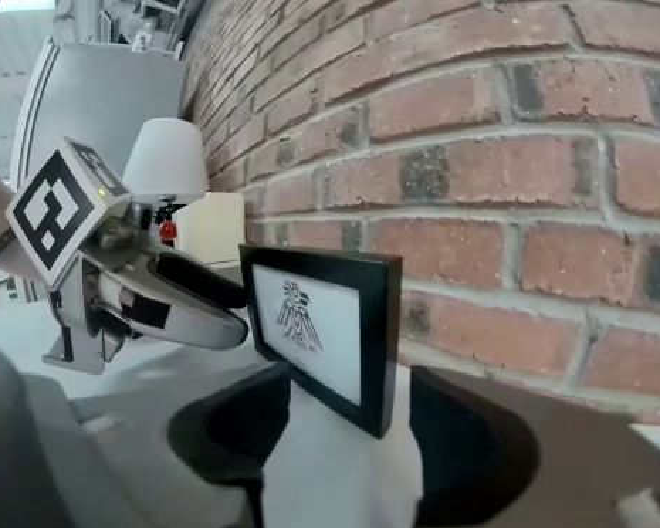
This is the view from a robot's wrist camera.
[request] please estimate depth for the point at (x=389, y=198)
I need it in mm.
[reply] Estimated at 171 millimetres.
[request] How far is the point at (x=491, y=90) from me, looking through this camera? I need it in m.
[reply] 0.098 metres.
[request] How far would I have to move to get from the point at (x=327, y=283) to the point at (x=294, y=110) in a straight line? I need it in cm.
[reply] Looks like 24.8 centimetres.
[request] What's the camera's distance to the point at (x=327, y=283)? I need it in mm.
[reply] I'd say 120 millimetres.
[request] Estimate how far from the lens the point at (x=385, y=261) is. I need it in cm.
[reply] It's about 8.8 centimetres away.
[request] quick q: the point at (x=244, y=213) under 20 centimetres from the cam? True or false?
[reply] false
